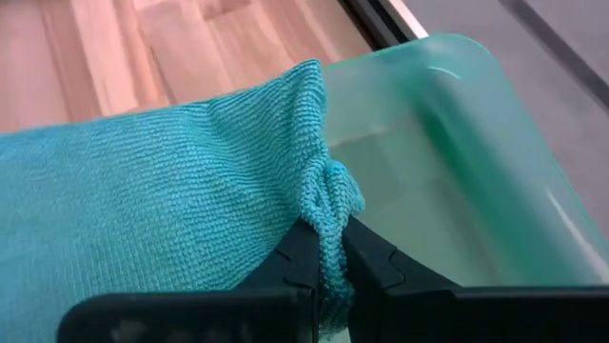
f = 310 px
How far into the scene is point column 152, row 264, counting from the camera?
0.101 m.
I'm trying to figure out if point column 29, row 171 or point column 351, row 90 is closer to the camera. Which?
Point column 29, row 171.
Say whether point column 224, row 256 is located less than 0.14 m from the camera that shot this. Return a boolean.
True
